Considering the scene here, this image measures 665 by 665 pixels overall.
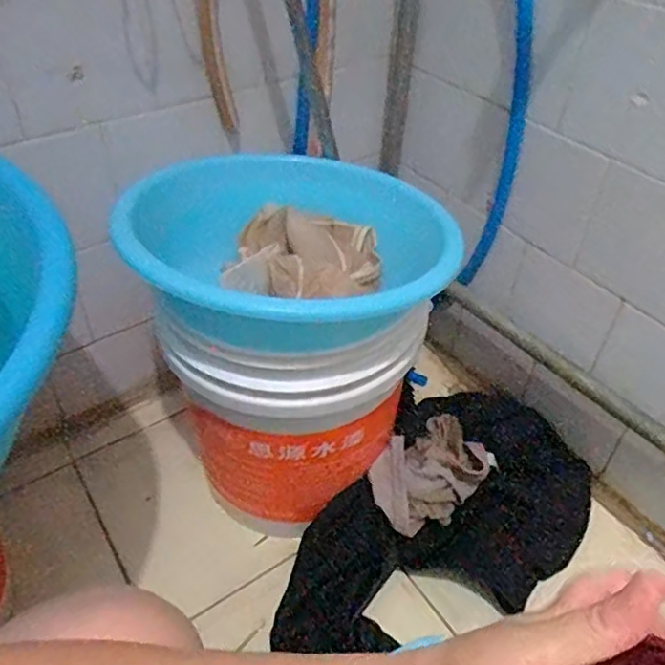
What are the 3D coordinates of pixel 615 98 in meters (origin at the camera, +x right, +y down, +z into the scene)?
(0.295, -0.243, 0.634)

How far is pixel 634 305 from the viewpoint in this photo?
2.362 feet

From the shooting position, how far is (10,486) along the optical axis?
0.849 metres

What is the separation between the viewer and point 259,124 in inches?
31.96

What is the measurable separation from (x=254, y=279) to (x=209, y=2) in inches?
12.59

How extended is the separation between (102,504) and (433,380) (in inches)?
21.71

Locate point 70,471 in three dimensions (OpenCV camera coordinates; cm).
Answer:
(-38.0, 20.1, 88.5)

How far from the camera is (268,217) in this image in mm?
723

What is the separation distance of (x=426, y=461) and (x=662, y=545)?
0.340 metres

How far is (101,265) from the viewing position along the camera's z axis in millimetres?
782

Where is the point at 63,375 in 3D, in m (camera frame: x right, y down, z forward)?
(-0.372, 0.060, 0.844)

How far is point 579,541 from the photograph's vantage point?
2.786ft

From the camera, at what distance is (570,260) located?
0.767 m

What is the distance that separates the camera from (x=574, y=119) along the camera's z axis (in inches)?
26.84

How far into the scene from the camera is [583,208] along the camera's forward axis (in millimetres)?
727

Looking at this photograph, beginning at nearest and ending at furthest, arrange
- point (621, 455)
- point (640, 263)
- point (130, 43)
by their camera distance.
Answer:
1. point (130, 43)
2. point (640, 263)
3. point (621, 455)

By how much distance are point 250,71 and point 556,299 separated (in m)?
0.488

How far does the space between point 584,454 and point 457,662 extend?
0.673m

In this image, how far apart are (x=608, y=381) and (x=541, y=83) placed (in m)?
0.376

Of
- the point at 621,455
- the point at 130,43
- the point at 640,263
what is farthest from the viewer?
the point at 621,455

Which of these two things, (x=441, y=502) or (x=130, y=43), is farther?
(x=441, y=502)

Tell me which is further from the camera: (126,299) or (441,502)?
(126,299)

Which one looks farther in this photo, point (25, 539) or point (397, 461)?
point (25, 539)
